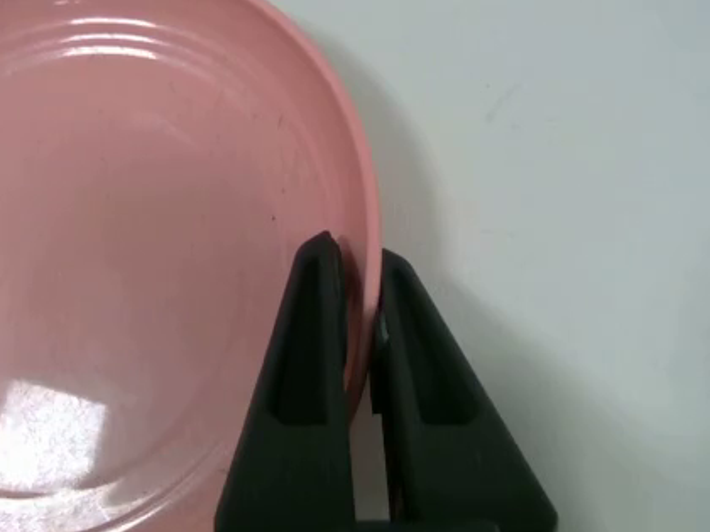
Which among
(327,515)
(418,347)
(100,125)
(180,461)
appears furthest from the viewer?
(100,125)

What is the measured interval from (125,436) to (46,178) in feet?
0.249

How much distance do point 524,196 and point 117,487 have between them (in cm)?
12.6

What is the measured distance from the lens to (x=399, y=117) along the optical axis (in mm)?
164

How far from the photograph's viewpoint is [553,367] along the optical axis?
14.0cm

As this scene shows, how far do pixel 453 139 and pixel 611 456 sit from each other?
9.1cm

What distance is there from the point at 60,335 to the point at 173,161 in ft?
0.179

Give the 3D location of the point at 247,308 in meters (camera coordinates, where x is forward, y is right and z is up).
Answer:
(0.135, -0.027, -0.010)

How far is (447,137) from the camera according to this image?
6.34 inches

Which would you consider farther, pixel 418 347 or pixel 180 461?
pixel 180 461

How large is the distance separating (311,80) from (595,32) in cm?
9.2

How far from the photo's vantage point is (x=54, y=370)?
0.131 m

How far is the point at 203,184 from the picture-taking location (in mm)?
146

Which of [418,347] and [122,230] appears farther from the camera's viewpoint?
[122,230]

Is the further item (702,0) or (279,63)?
(702,0)

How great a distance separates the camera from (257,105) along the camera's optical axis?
14.4 cm

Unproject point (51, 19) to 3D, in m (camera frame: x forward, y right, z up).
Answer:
(0.156, -0.089, 0.073)

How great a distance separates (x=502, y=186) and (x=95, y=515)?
0.131 m

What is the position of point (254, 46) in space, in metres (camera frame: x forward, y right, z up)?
(0.142, -0.026, 0.057)

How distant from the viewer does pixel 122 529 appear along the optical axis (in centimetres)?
11.6

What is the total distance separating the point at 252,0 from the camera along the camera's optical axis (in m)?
0.136

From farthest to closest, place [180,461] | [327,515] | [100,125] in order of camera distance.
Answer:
[100,125] > [180,461] > [327,515]

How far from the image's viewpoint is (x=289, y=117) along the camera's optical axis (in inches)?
5.50
